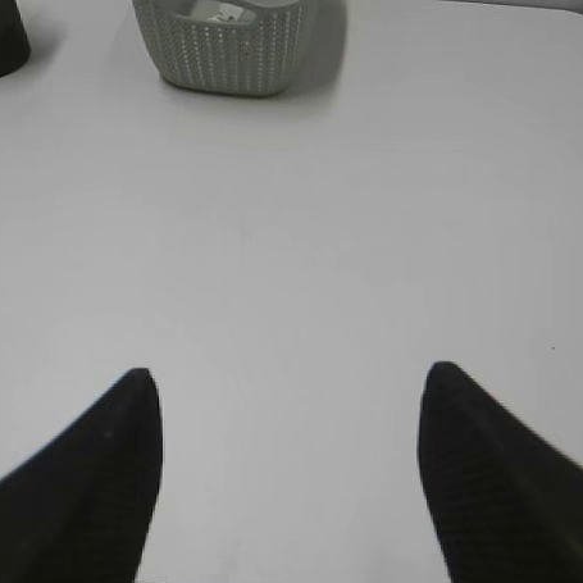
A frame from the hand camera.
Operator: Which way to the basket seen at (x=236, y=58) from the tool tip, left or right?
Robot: For the basket seen at (x=236, y=58), it's left.
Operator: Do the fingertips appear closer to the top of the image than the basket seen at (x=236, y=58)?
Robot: No.
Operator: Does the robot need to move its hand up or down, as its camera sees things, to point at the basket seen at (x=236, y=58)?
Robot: Up, in the image.
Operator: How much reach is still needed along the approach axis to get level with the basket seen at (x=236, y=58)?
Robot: 0.438 m.
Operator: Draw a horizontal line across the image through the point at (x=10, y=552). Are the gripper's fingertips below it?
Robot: No.
